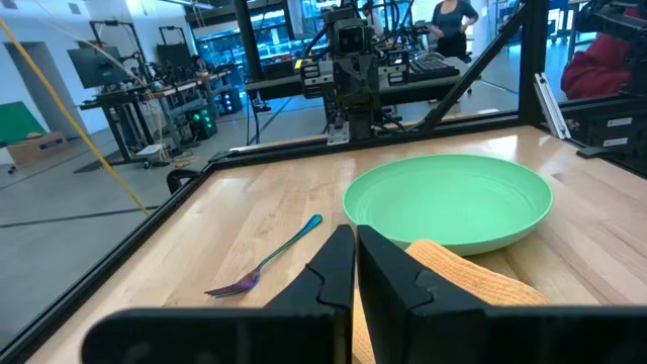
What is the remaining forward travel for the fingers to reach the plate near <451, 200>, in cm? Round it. 32 cm.
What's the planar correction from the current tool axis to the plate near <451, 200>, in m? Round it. Right by 0.16 m, then down by 0.12 m.
